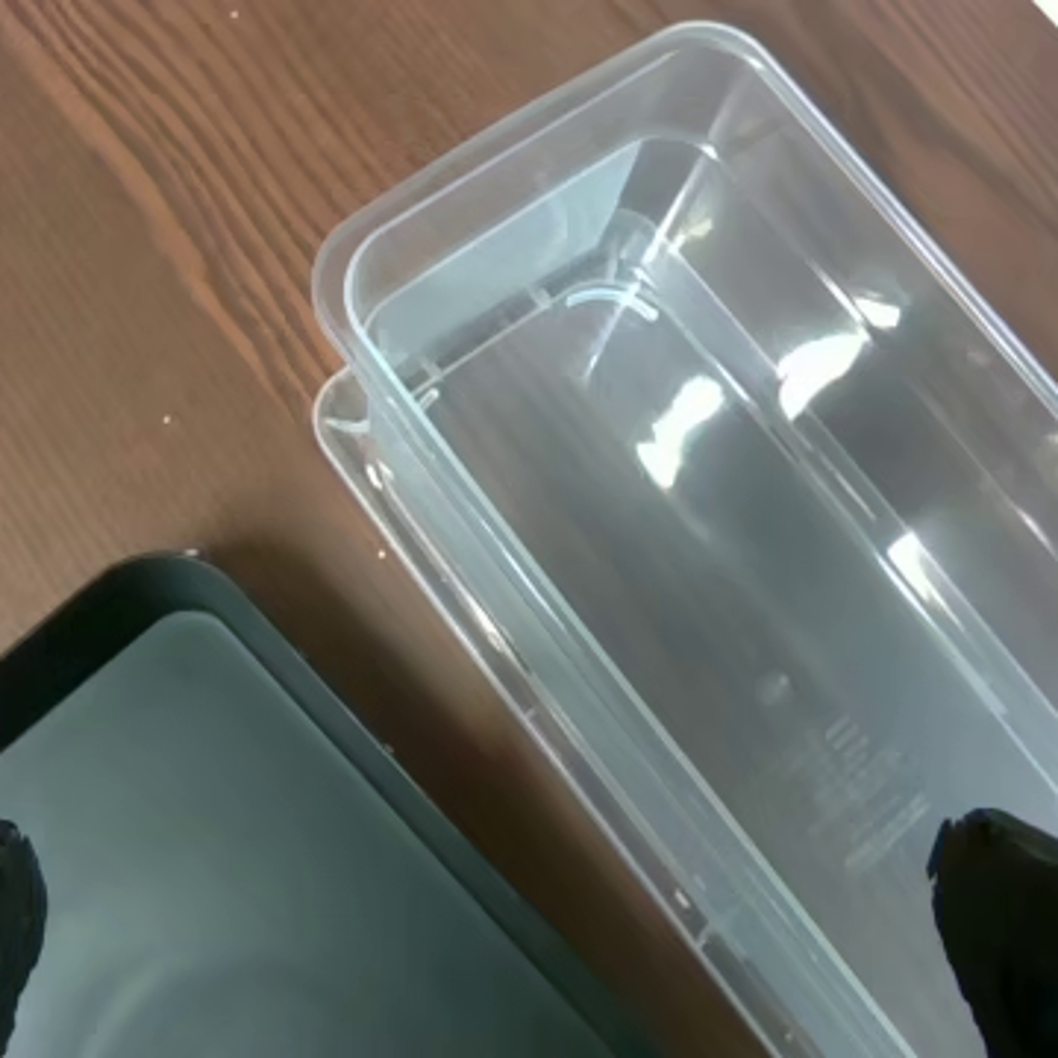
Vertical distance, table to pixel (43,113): 0.0 cm
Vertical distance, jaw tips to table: 19.6 cm
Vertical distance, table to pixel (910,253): 4.4 cm
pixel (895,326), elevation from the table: 1.6 cm
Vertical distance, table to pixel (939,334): 2.3 cm
